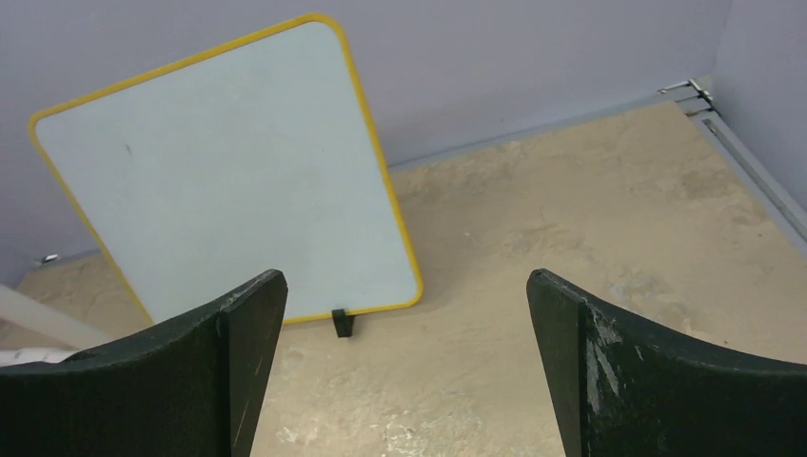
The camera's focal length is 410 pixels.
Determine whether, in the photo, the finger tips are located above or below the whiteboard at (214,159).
below
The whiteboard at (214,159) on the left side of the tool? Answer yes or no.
yes
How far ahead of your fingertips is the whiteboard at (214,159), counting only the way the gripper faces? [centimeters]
23.4 centimeters
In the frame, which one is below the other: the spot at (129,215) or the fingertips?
the fingertips
